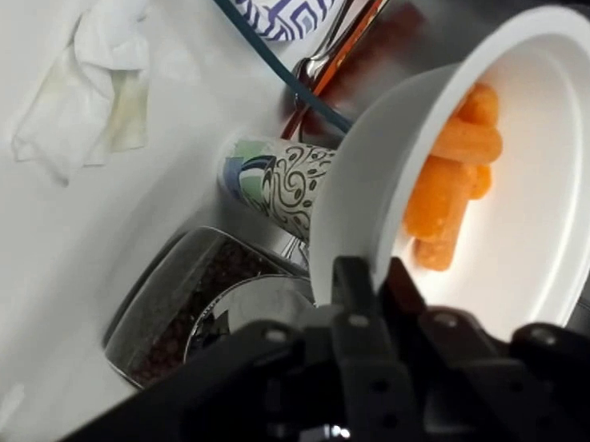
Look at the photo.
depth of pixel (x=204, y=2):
428 millimetres
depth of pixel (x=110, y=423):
92 millimetres
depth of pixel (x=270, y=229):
599 millimetres
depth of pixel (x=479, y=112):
226 millimetres
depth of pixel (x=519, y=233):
265 millimetres
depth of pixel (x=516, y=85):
230 millimetres
